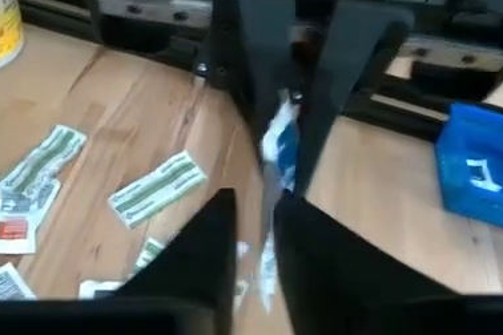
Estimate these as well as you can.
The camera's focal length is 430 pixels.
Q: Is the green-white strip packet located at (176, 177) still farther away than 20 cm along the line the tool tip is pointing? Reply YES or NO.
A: YES
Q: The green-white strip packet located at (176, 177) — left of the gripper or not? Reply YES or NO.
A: YES
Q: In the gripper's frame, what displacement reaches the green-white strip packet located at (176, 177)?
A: 4.7 cm to the left, 12.2 cm down and 25.5 cm forward
